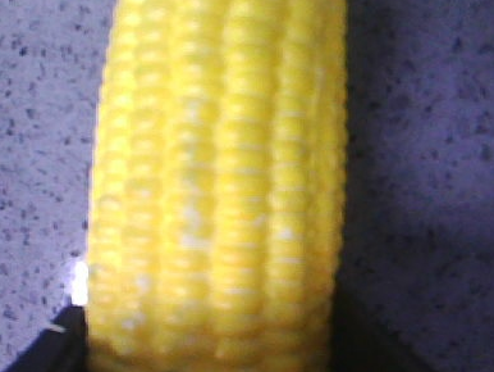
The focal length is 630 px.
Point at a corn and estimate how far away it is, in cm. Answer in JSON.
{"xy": [216, 198], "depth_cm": 9.8}
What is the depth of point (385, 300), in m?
0.14
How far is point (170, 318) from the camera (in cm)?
9.7
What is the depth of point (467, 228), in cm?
13.2
